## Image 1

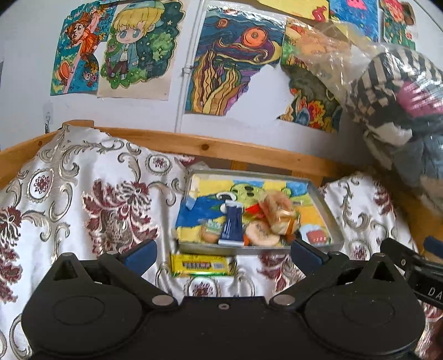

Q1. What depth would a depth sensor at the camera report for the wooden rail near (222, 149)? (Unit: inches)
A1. Around 22.8 in.

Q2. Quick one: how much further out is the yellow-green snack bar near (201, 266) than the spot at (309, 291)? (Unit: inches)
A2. Around 11.5 in.

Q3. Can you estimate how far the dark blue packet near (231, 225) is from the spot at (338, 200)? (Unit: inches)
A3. Around 12.8 in.

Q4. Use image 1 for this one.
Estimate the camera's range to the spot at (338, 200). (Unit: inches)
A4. Around 20.2 in.

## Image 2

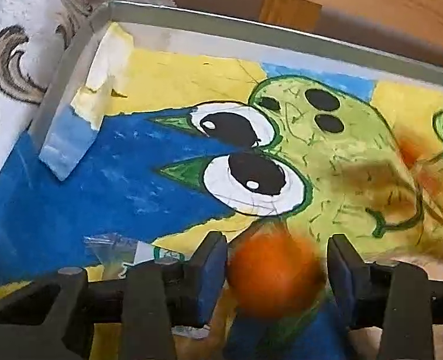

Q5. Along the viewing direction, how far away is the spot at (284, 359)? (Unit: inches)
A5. Around 6.6 in.

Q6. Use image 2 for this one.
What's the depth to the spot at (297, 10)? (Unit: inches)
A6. Around 12.5 in.

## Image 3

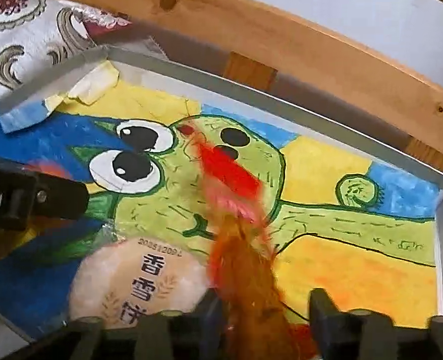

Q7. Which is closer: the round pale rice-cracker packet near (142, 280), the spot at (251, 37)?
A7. The round pale rice-cracker packet near (142, 280).

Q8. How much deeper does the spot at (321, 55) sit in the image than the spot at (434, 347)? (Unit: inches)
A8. Around 9.7 in.

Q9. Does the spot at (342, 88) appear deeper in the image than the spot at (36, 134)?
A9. Yep.

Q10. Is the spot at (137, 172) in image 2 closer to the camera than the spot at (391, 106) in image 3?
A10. Yep.

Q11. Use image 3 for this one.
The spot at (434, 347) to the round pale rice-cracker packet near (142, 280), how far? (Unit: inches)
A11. Around 5.1 in.

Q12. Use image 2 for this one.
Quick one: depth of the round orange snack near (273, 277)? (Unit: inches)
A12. Around 7.6 in.

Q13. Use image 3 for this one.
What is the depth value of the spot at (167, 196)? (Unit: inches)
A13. Around 9.6 in.

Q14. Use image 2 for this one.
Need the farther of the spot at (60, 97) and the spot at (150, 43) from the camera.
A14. The spot at (150, 43).

